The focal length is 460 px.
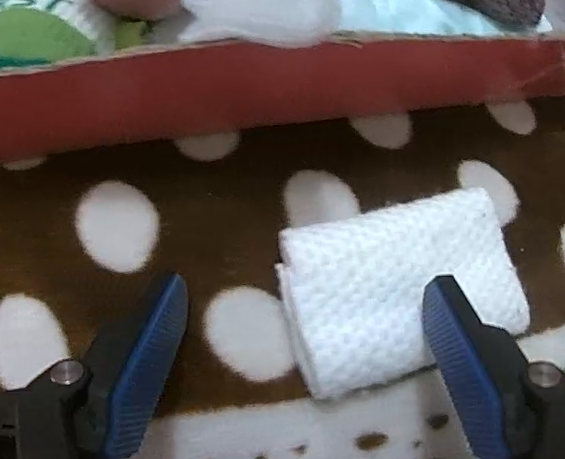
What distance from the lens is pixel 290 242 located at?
0.123 m

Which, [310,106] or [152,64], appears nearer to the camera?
[152,64]

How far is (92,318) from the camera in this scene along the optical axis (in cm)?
12.1

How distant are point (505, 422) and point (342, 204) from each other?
0.094 m

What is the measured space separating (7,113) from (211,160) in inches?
2.63

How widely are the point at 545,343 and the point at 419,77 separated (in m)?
0.102

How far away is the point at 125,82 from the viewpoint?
0.371 feet

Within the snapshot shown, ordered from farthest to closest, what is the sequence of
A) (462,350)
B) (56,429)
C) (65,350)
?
(65,350), (462,350), (56,429)

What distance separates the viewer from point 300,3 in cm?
9.3

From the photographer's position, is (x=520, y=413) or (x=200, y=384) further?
(x=200, y=384)

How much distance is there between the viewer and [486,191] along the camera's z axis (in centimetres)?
14.6

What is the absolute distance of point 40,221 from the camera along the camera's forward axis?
0.422 feet

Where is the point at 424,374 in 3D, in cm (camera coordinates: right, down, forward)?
(4.1, 4.4, 12.7)

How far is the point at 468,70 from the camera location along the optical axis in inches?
5.66

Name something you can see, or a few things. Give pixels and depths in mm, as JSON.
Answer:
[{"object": "folded white cloth", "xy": [396, 288], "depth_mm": 124}, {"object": "green-and-white sock", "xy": [35, 22], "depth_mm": 114}, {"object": "red cardboard box", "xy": [245, 92], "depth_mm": 132}]

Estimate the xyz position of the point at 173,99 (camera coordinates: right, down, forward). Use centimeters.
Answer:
(-3.2, -3.7, 12.7)

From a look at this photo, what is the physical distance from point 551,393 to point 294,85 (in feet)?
0.351

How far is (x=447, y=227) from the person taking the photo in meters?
0.136
